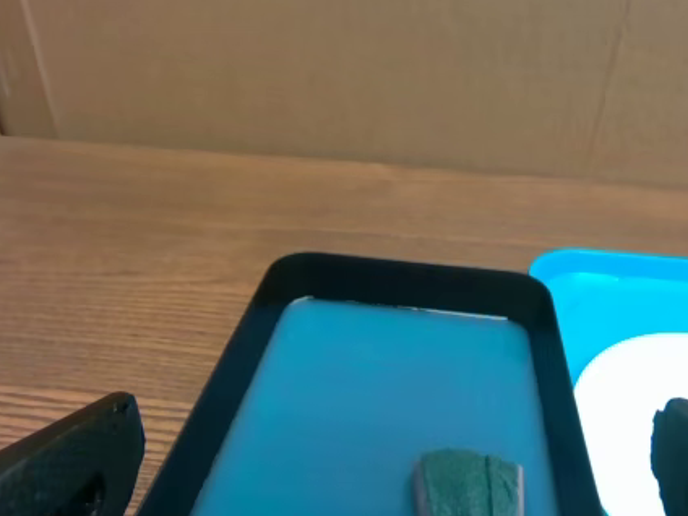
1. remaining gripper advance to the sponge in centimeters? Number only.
9.0
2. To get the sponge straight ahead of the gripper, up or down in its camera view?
down
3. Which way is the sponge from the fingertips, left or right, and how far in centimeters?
right by 3.1
